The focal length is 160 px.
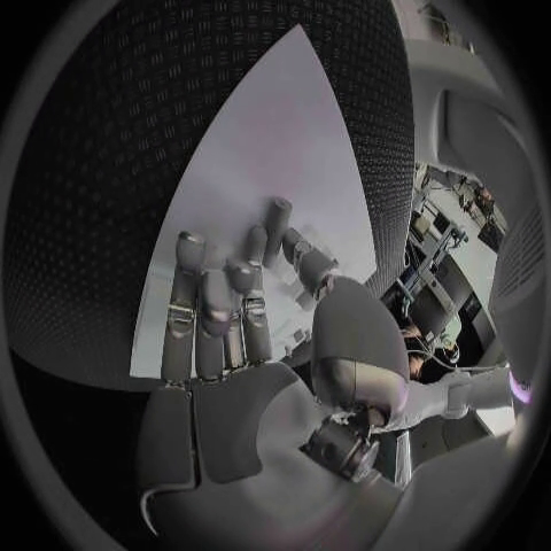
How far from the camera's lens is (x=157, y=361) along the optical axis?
0.585 feet

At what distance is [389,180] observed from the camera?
0.154 m

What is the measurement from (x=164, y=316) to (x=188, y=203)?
0.341ft

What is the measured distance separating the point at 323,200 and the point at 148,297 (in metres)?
0.177

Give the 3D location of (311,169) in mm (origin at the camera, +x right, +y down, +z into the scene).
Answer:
(32, -66, 108)

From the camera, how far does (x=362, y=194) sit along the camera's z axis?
0.486 feet

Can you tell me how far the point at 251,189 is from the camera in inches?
3.98

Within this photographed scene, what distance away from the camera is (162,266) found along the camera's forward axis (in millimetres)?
105

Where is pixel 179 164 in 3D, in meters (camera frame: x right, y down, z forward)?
(-0.055, -0.053, 0.074)

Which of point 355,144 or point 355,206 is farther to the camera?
point 355,206

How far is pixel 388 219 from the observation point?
21.4 cm

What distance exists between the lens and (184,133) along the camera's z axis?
6.5 centimetres

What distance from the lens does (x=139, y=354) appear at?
0.152m

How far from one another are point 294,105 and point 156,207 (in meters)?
0.104

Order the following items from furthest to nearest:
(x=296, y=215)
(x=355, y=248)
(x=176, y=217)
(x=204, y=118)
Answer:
(x=355, y=248), (x=296, y=215), (x=176, y=217), (x=204, y=118)

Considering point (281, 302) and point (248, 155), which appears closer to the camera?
point (248, 155)

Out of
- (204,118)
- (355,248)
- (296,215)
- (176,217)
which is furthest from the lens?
(355,248)

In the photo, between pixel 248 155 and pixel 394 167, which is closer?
pixel 248 155

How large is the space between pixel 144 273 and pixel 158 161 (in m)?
0.076

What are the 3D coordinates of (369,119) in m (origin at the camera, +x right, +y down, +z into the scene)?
(0.088, -0.111, 0.094)

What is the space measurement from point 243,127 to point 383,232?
0.899 ft

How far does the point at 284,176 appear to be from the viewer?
0.340 feet

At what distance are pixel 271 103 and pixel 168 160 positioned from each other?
2.65 inches
